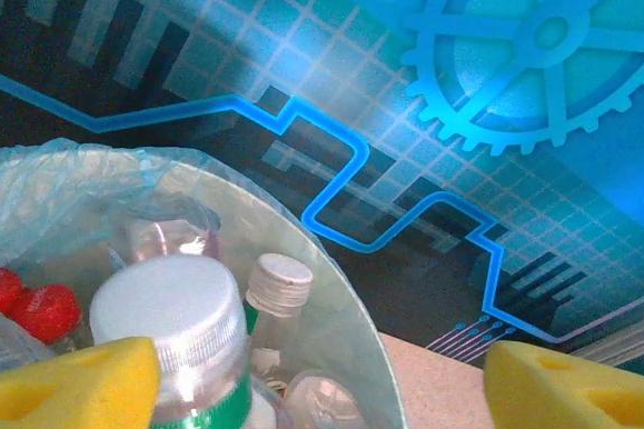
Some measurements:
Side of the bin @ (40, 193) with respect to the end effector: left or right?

Left, no doubt.

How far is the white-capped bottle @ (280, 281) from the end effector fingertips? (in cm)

It measures 18.0 centimetres.

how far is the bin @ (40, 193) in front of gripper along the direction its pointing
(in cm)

13.1 centimetres ahead.

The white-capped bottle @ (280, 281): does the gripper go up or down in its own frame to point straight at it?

It's down in the gripper's frame.

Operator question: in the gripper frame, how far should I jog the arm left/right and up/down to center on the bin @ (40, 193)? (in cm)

Shift 14.6 centimetres left and 2.4 centimetres down.

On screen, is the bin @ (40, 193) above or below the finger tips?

The bin @ (40, 193) appears above the finger tips in the image.

